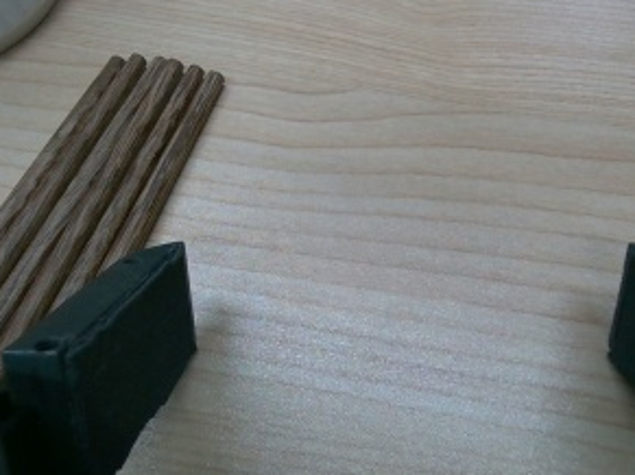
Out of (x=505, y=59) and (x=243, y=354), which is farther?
(x=505, y=59)

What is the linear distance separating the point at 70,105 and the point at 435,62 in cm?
10.3

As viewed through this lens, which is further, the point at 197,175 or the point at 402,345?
the point at 197,175

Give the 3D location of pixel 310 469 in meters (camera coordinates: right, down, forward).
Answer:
(-0.001, 0.043, 0.089)

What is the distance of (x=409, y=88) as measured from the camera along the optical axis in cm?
13.0

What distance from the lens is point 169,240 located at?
11.4cm

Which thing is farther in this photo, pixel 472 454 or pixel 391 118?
pixel 391 118

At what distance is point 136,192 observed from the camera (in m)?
0.117

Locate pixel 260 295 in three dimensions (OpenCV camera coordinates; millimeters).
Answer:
(-12, 13, 106)

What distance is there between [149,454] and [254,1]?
131mm

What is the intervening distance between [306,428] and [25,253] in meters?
0.074

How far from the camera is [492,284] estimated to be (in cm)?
10.2

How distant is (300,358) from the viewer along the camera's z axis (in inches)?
3.88

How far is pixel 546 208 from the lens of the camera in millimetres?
110

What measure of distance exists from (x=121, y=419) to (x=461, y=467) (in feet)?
0.196

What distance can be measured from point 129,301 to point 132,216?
0.159 ft

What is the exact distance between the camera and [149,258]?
0.269 feet

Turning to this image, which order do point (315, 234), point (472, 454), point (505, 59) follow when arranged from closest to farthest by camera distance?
point (472, 454)
point (315, 234)
point (505, 59)

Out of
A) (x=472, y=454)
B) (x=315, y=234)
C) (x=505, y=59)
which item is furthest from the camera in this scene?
(x=505, y=59)

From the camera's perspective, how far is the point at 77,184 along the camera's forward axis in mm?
118

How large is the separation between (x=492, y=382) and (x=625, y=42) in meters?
0.112

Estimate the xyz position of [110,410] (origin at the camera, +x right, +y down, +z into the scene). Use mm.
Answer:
(-27, 23, 66)

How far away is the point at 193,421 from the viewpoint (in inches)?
3.73
